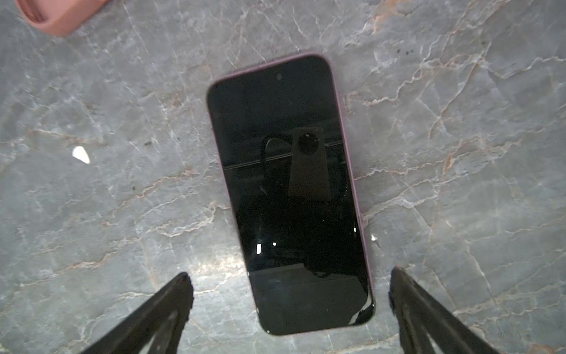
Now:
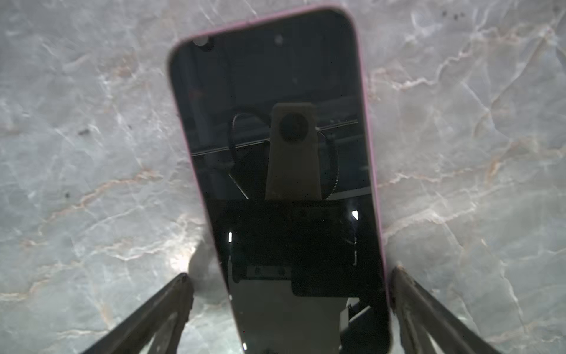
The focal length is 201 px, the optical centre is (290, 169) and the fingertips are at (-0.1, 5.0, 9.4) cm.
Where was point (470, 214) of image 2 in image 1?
[434, 200]
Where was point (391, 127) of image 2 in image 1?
[364, 133]
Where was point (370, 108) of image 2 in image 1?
[348, 120]
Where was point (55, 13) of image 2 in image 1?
[135, 66]
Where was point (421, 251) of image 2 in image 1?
[397, 231]
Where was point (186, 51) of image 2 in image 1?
[218, 87]
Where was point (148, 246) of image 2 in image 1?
[187, 226]
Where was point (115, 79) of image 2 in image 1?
[170, 107]
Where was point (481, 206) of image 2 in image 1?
[442, 193]
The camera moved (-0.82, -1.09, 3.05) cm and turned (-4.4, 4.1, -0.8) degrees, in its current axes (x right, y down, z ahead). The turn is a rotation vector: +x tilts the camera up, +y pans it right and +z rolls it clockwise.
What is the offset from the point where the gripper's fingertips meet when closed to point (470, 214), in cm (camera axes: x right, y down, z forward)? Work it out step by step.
Match in image 1: (434, 200)
Lens distortion: small
Corrected for the turn = (434, 200) rotated by (4.4, -4.1, 0.8) degrees = (412, 185)
Shift in x = 412 - 470 = -58 px
Pixels from centre = 412 - 290 = 122 px
Depth = (focal length · move right - pixels from centre · move ahead) / shift = (201 · (-0.82) - 122 · 3.05) / (-58) = (-164.82 - 372.1) / (-58) = -536.92 / (-58) = 9.3 cm
Right of the camera ≈ 8.3 cm
Down from the camera ≈ 1.9 cm
From the fingertips = (right, down, depth) - fingertips = (8.3, 1.9, 9.3) - (-0.1, 5.0, 9.4) = (8.4, -3.1, -0.1) cm
Is that point where the fingertips would close? no
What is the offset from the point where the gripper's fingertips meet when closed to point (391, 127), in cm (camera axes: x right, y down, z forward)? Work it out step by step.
Match in image 1: (364, 133)
Lens distortion: small
Corrected for the turn = (364, 133) rotated by (4.4, -4.1, 0.8) degrees = (350, 119)
Shift in x = 350 - 391 = -41 px
Pixels from centre = 350 - 290 = 60 px
Depth = (focal length · move right - pixels from centre · move ahead) / shift = (201 · (-0.82) - 60 · 3.05) / (-41) = (-164.82 - 183) / (-41) = -347.82 / (-41) = 8.5 cm
Right of the camera = (x - centre x) · depth / focal length = (391 - 290) · 8.5 / 201 = 4.3 cm
Down from the camera = (y - centre y) · depth / focal length = (127 - 169) · 8.5 / 201 = -1.8 cm
From the fingertips = (right, down, depth) - fingertips = (4.3, -1.8, 8.5) - (-0.1, 5.0, 9.4) = (4.4, -6.8, -0.9) cm
Is that point where the fingertips would close? no
